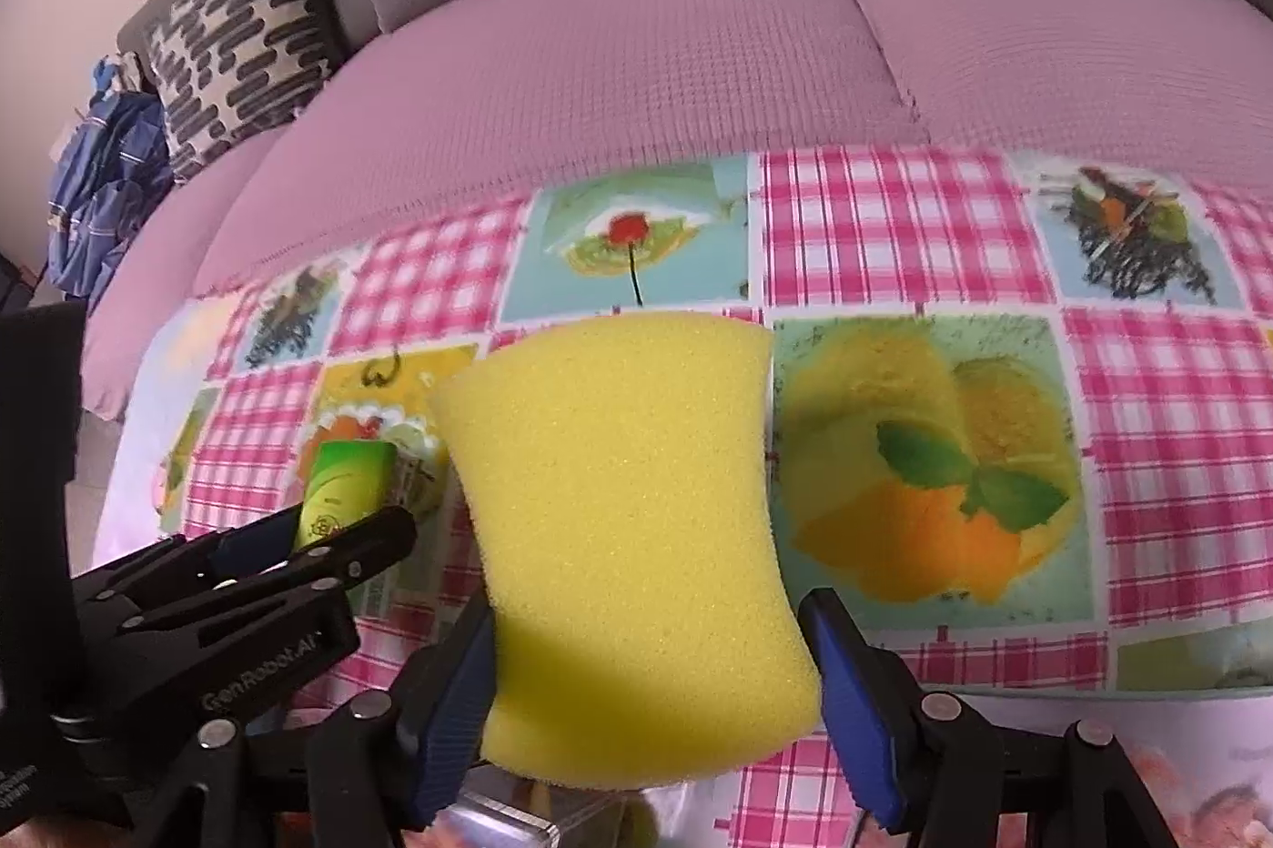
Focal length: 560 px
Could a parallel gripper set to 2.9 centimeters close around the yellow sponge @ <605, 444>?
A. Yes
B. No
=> B.
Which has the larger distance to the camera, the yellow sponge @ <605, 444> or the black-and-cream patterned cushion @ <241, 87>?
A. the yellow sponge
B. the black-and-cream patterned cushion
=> B.
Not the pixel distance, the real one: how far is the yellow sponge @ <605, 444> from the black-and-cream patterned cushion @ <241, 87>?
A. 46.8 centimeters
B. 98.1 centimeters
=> B.
